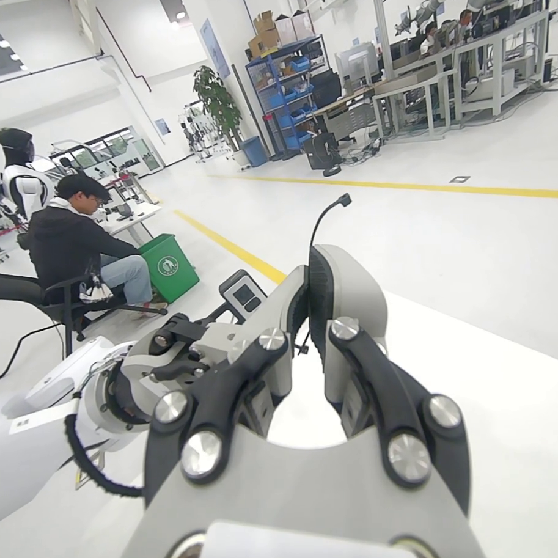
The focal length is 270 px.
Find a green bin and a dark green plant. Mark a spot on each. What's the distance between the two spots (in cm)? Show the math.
Green bin: pixel (174, 275), depth ≈ 221.0 cm
Dark green plant: pixel (209, 87), depth ≈ 480.1 cm
Difference across the image ≈ 326.9 cm
Depth difference = 480.1 − 221.0 = 259.1 cm
Straight-line distance = √(difference across the image² + depth difference²) = √(326.9² + 259.1²) = 417.1 cm
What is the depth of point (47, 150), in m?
5.342
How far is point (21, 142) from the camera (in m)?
1.995
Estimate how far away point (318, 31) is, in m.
4.744
